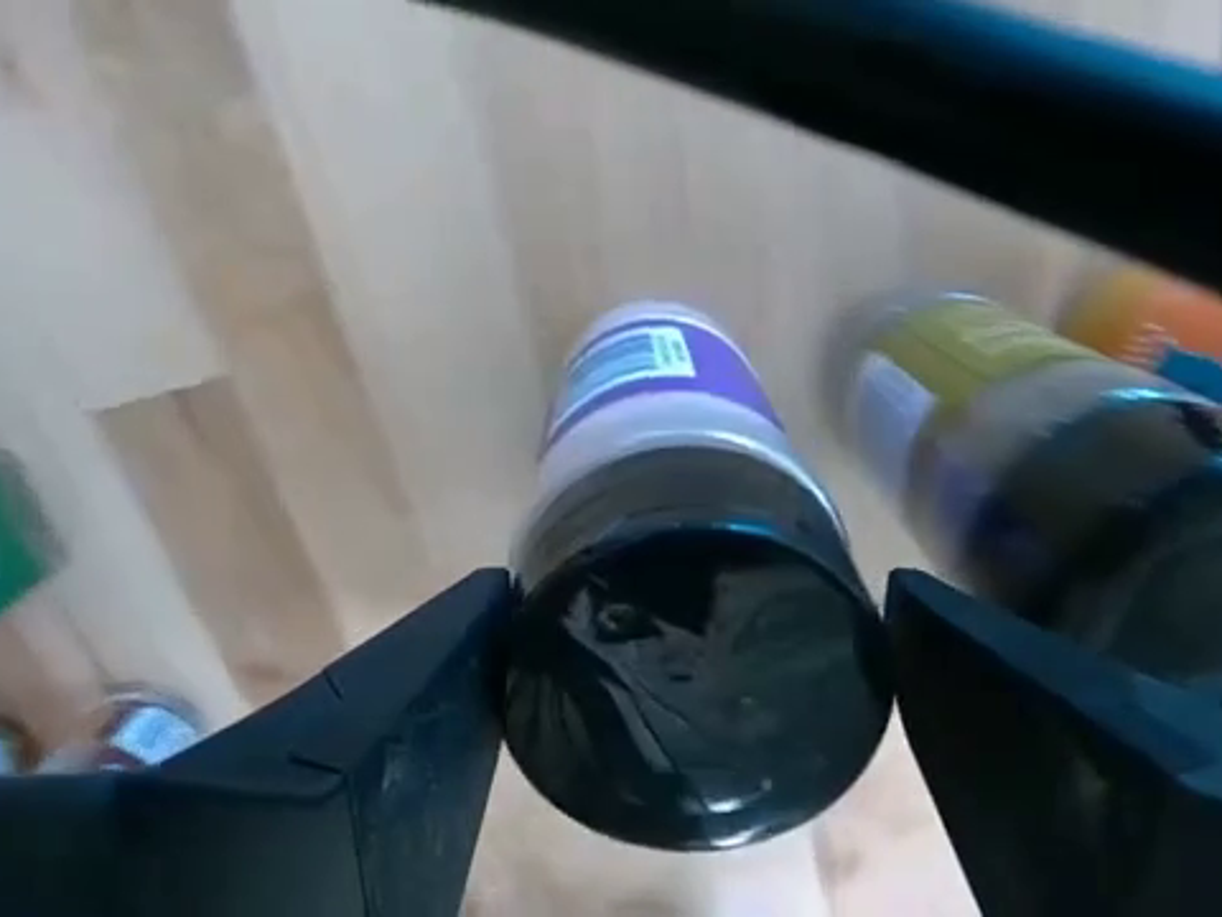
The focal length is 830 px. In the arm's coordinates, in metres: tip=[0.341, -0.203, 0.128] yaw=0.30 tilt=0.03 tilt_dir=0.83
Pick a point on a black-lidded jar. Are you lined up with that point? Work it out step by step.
Black-lidded jar: at (696, 711)
Where the gripper would land: (704, 602)
Offset right in the picture ~ -0.003 m
Offset up in the picture ~ -0.004 m
Picture right, in the arm's axes = (cos(yaw), sin(yaw)) = (cos(0.30), sin(0.30)) = (0.955, 0.296)
Picture up, in the arm's axes = (-sin(yaw), cos(yaw)) = (-0.296, 0.955)
Move = offset right * picture right + offset up * picture up = -0.003 * (0.955, 0.296) + (-0.004) * (-0.296, 0.955) = (-0.002, -0.005) m
New position = tip + move = (0.341, -0.203) + (-0.002, -0.005) = (0.339, -0.208) m
Length of the move = sqrt((-0.002)**2 + (-0.005)**2) = 0.005 m
Lined up (within 0.02 m)? 0.005 < 0.02, so yes
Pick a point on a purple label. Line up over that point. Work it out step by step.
Purple label: at (655, 355)
Where the gripper would land: (704, 602)
Offset right in the picture ~ -0.005 m
Offset up in the picture ~ 0.022 m
Picture right, in the arm's axes = (cos(yaw), sin(yaw)) = (cos(0.30), sin(0.30)) = (0.955, 0.296)
Picture up, in the arm's axes = (-sin(yaw), cos(yaw)) = (-0.296, 0.955)
Move = offset right * picture right + offset up * picture up = -0.005 * (0.955, 0.296) + 0.022 * (-0.296, 0.955) = (-0.011, 0.020) m
New position = tip + move = (0.341, -0.203) + (-0.011, 0.020) = (0.330, -0.183) m
Length of the move = sqrt((-0.011)**2 + 0.020**2) = 0.023 m
Already lined up (within 0.02 m)? 0.023 >= 0.02, so no
